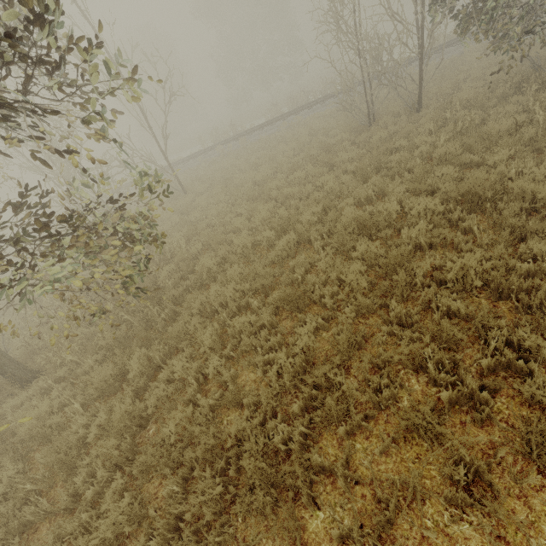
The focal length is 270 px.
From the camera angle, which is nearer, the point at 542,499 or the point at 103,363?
the point at 542,499

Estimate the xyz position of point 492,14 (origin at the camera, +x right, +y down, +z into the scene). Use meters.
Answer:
(5.72, -6.72, 7.11)

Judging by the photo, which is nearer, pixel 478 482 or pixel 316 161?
pixel 478 482

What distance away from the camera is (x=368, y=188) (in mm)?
7910

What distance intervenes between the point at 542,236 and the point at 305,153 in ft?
31.9

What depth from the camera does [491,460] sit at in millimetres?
2621

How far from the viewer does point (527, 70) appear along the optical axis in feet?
33.9

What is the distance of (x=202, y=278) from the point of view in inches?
292

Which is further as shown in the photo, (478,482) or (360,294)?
(360,294)

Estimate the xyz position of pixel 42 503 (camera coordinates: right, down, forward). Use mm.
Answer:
(-3401, 3401, 4023)

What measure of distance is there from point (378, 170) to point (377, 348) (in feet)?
22.3

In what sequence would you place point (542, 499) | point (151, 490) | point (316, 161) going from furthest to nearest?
point (316, 161) → point (151, 490) → point (542, 499)

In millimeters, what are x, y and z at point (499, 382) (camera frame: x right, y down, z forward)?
(2512, 1216, 3027)

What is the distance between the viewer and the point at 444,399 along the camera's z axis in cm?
315

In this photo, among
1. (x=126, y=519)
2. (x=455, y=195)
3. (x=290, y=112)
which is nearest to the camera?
(x=126, y=519)

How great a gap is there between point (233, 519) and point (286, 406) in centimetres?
141

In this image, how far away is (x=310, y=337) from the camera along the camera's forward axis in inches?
178

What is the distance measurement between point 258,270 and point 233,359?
2121 millimetres

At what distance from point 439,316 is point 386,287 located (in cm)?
92

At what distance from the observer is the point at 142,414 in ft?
14.8

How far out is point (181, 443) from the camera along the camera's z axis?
4.27 metres

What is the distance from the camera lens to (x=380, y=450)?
317cm

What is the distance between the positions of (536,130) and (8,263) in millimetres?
10983
